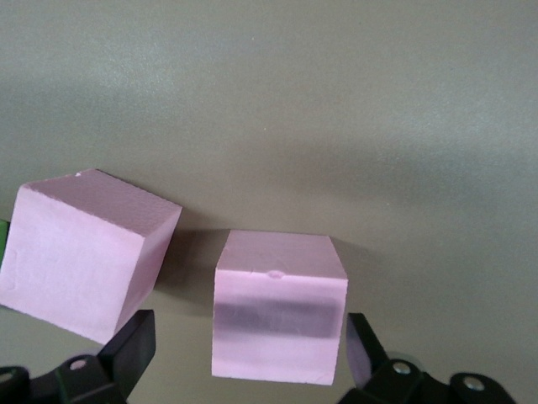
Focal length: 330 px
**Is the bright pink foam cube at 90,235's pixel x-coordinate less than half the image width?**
Yes.

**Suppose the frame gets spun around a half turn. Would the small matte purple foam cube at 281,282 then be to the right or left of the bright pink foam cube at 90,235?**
Left.

